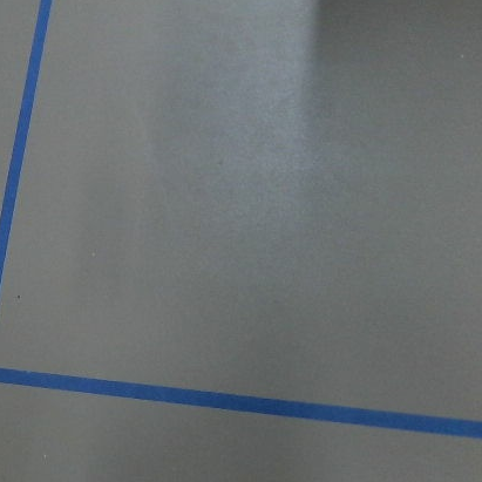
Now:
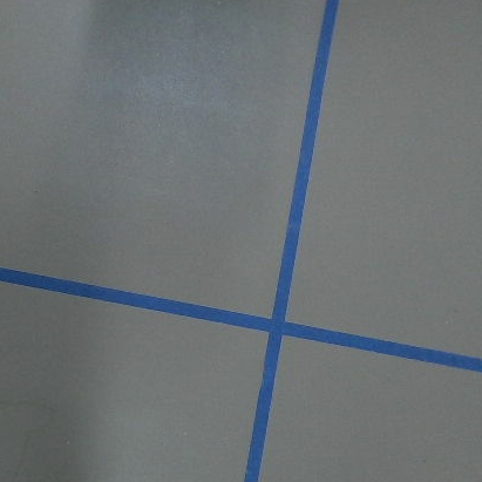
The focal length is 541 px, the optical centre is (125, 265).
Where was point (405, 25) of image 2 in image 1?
out of view
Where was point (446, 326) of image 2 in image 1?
out of view
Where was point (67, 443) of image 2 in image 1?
out of view
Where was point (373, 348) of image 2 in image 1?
out of view
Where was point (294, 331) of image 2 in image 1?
out of view
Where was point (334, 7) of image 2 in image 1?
out of view
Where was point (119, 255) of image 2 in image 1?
[388, 369]
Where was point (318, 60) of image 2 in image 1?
out of view
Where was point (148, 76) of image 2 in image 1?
[384, 153]
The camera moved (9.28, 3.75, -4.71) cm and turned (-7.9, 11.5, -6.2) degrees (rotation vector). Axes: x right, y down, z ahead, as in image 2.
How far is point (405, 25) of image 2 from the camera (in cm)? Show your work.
Match in image 1: out of view, so can't triangulate
Depth by eye ≈ 44.0 cm
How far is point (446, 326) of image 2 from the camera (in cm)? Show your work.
Match in image 1: out of view, so can't triangulate
Depth by eye ≈ 41.8 cm
